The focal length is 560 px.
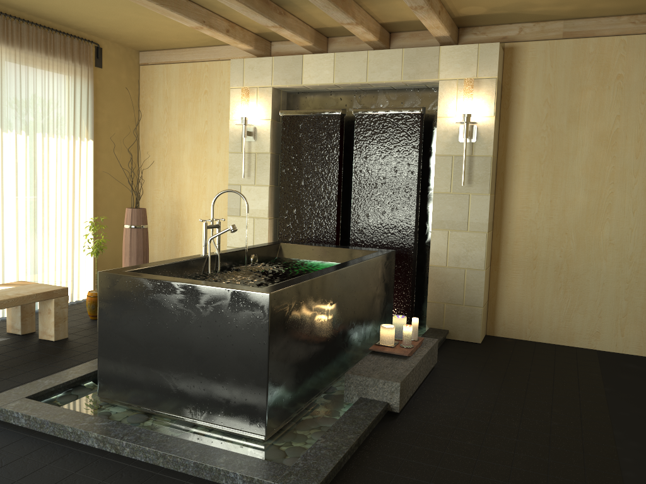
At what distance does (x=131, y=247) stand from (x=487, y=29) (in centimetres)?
373

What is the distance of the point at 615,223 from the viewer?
4.45 m

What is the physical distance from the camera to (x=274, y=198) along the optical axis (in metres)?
5.40

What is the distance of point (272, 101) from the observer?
206 inches

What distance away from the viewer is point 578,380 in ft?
12.5

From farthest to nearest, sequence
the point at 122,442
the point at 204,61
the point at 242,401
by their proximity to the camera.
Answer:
the point at 204,61 → the point at 242,401 → the point at 122,442

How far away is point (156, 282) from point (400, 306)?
8.35 feet

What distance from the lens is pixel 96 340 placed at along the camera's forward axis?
14.2 ft

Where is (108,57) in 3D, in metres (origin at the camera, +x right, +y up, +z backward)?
(-2.22, 1.82, -5.78)

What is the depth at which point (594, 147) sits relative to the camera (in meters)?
4.48

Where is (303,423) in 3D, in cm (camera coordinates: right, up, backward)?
(-10, -100, -294)

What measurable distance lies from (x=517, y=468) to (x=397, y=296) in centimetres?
239

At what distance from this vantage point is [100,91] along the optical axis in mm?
5723

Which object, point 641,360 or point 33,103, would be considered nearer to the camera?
point 641,360

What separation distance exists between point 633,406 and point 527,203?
6.12 feet

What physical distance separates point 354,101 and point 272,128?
810mm

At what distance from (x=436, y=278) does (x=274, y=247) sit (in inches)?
54.8

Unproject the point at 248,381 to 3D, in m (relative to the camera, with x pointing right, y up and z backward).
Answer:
(-0.36, -0.72, -2.71)

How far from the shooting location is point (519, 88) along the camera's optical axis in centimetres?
467

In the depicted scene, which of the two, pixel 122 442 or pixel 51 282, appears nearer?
pixel 122 442

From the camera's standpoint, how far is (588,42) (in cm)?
444

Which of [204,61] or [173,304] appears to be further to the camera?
[204,61]

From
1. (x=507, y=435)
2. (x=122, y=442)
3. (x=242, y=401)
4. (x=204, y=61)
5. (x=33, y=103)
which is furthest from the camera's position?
(x=204, y=61)
